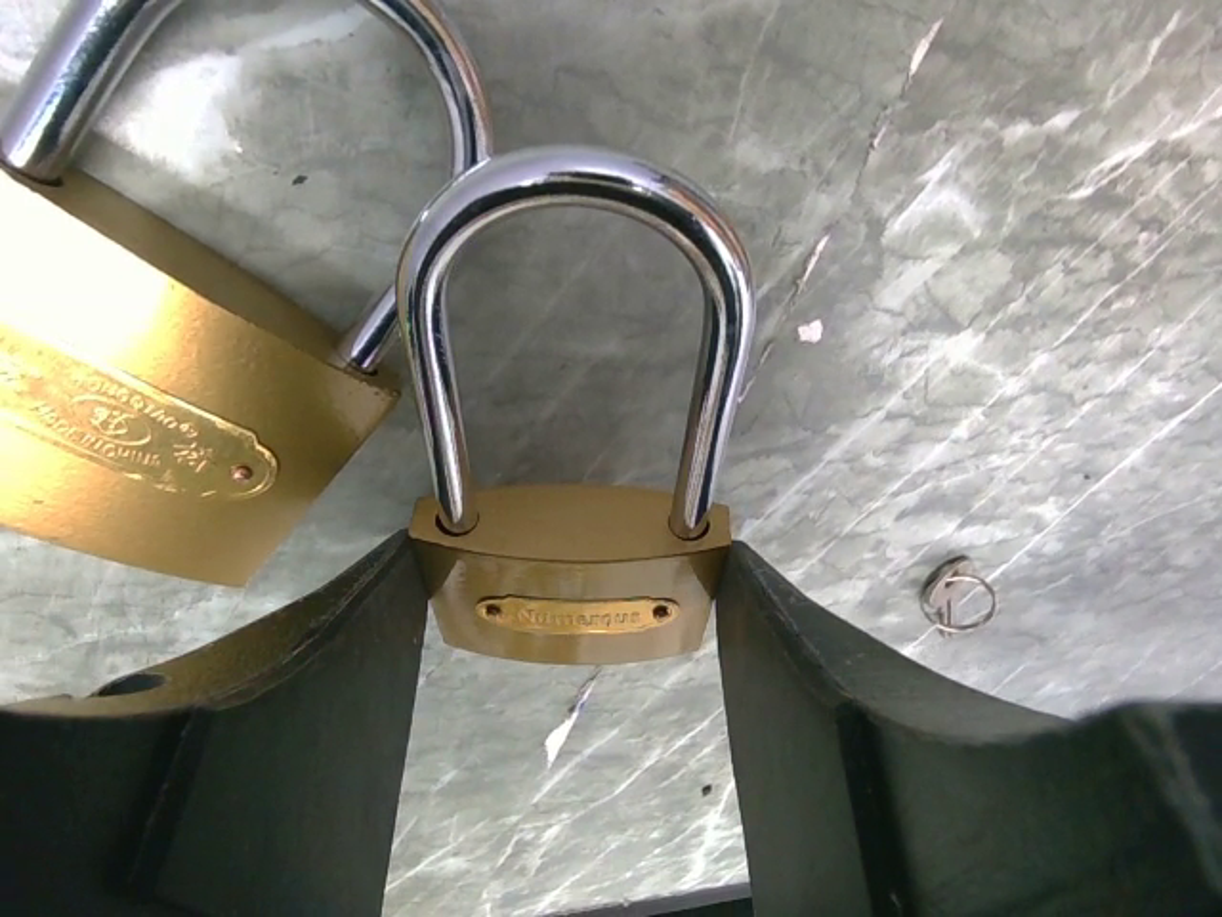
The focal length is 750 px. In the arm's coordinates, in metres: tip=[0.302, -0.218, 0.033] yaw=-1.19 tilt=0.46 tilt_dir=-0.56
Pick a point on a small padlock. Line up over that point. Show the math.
Small padlock: pixel (571, 608)
Where the gripper would land: (578, 552)
Error right in the image ~ -0.006 m
Error up in the image ~ 0.001 m
Image right, in the arm's axes = (cos(yaw), sin(yaw)) = (cos(-1.19), sin(-1.19)) = (0.372, -0.928)
Image up, in the arm's axes = (-sin(yaw), cos(yaw)) = (0.928, 0.372)
Move = error right * image right + error up * image up = -0.006 * (0.372, -0.928) + 0.001 * (0.928, 0.372) = (-0.001, 0.006) m
Goal = tip + move = (0.302, -0.218) + (-0.001, 0.006) = (0.301, -0.212) m
Length of the move = sqrt((-0.001)**2 + 0.006**2) = 0.006 m
Already lined up (within 0.02 m)? 0.006 < 0.02, so yes
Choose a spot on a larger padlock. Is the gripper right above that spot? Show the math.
Larger padlock: pixel (142, 430)
Where the gripper would land: (578, 552)
Error right in the image ~ -0.066 m
Error up in the image ~ 0.040 m
Image right, in the arm's axes = (cos(yaw), sin(yaw)) = (cos(-1.19), sin(-1.19)) = (0.372, -0.928)
Image up, in the arm's axes = (-sin(yaw), cos(yaw)) = (0.928, 0.372)
Move = error right * image right + error up * image up = -0.066 * (0.372, -0.928) + 0.040 * (0.928, 0.372) = (0.013, 0.076) m
Goal = tip + move = (0.302, -0.218) + (0.013, 0.076) = (0.315, -0.142) m
Length of the move = sqrt(0.013**2 + 0.076**2) = 0.077 m
Lined up (within 0.02 m)? 0.077 >= 0.02, so no
